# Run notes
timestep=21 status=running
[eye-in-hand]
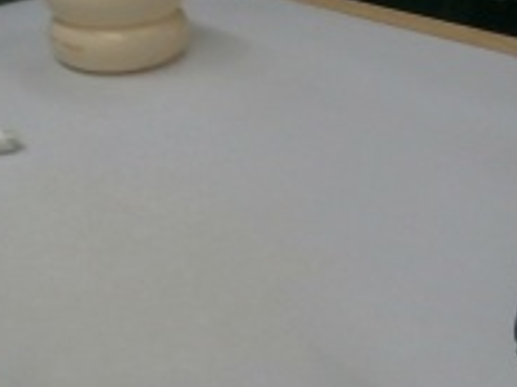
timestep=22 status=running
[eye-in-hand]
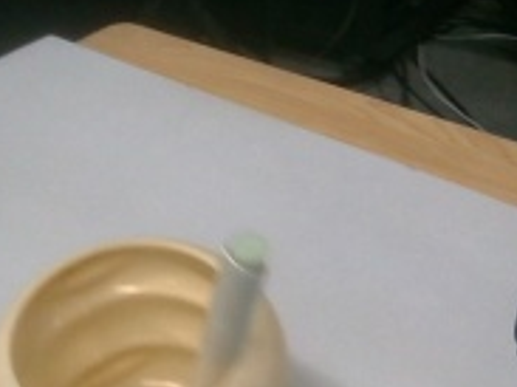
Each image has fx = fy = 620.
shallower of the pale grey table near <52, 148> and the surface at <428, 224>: the surface at <428, 224>
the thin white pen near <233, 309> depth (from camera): 0.180 m
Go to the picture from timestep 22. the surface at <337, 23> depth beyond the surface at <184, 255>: 1.359 m
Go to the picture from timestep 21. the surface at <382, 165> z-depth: 0.325 m
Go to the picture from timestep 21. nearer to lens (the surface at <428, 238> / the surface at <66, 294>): the surface at <66, 294>
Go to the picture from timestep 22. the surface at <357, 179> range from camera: 0.422 m
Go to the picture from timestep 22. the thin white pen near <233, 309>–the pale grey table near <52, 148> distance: 0.322 m
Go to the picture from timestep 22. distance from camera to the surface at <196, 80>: 0.576 m
